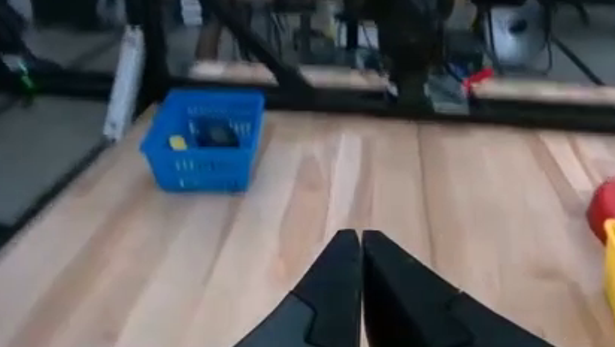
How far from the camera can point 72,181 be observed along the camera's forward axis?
0.527 m

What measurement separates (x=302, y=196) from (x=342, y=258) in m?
0.419

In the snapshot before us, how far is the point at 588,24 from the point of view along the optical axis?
15.134 ft

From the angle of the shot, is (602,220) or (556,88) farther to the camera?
(556,88)

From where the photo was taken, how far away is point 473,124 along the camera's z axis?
2.172ft

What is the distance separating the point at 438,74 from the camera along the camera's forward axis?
668mm

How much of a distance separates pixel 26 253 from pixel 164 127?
0.194m

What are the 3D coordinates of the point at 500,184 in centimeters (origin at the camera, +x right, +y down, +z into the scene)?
(21.5, 1.2, 53.2)

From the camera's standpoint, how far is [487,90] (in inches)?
28.71

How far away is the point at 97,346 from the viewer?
1.128 ft

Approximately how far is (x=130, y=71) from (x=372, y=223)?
38.9 centimetres

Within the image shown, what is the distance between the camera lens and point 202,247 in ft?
1.427

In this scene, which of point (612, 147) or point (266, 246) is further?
point (612, 147)

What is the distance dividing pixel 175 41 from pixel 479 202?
1.537 ft

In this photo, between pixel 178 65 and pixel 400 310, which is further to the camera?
pixel 178 65

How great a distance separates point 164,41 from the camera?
66.7 cm

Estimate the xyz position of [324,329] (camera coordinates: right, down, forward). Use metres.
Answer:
(0.002, 0.021, 0.064)
